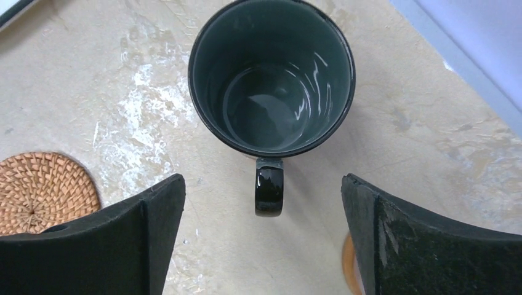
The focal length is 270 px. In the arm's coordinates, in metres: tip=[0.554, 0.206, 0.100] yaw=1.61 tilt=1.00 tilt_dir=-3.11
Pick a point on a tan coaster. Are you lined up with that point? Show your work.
Tan coaster: at (48, 188)
Where the gripper would land if it went straight down: (263, 179)
Gap right in the picture ≈ -0.182 m
Gap up in the picture ≈ -0.008 m
Picture right, in the arm's axes = (cos(yaw), sin(yaw)) = (cos(1.61), sin(1.61)) = (-0.039, 0.999)
Picture up, in the arm's axes = (-sin(yaw), cos(yaw)) = (-0.999, -0.039)
Move = gap right × picture right + gap up × picture up = -0.182 × (-0.039, 0.999) + (-0.008) × (-0.999, -0.039) = (0.015, -0.182) m
Goal = tip + move = (0.554, 0.206) + (0.015, -0.182) = (0.569, 0.024) m
Distance to move = √(0.015² + (-0.182)²) = 0.183 m
Lined up (within 0.02 m)? 0.183 ≥ 0.02, so no
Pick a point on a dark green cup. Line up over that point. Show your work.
Dark green cup: at (273, 67)
Where the gripper would land if it went straight down: (263, 179)
Gap right in the picture ≈ 0.007 m
Gap up in the picture ≈ 0.089 m
Picture right, in the arm's axes = (cos(yaw), sin(yaw)) = (cos(1.61), sin(1.61)) = (-0.039, 0.999)
Picture up, in the arm's axes = (-sin(yaw), cos(yaw)) = (-0.999, -0.039)
Move = gap right × picture right + gap up × picture up = 0.007 × (-0.039, 0.999) + 0.089 × (-0.999, -0.039) = (-0.089, 0.004) m
Goal = tip + move = (0.554, 0.206) + (-0.089, 0.004) = (0.465, 0.210) m
Distance to move = √((-0.089)² + 0.004²) = 0.089 m
Lined up already (within 0.02 m)? 0.089 ≥ 0.02, so no
